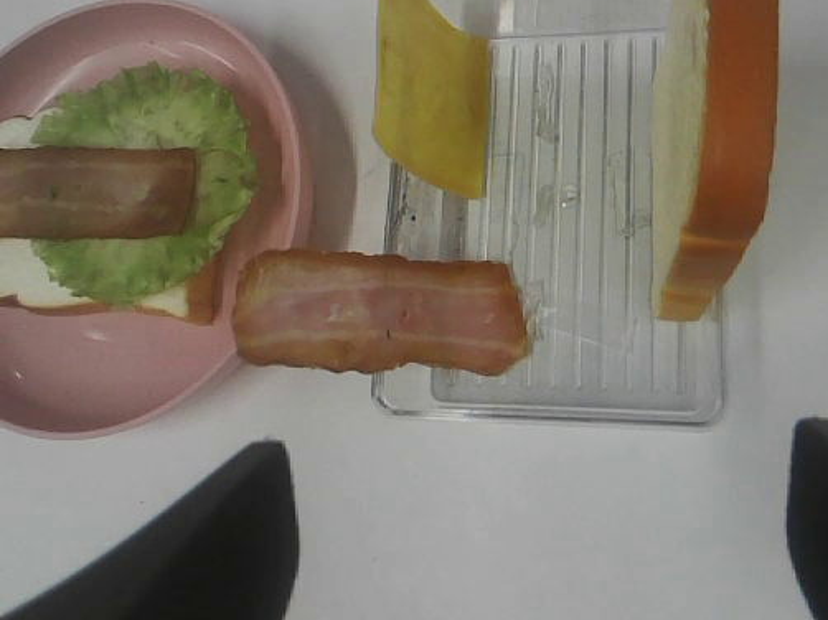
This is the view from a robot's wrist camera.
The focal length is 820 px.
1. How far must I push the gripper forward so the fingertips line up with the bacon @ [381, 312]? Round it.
18 centimetres
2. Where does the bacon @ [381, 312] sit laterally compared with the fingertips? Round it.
Left: 5 centimetres
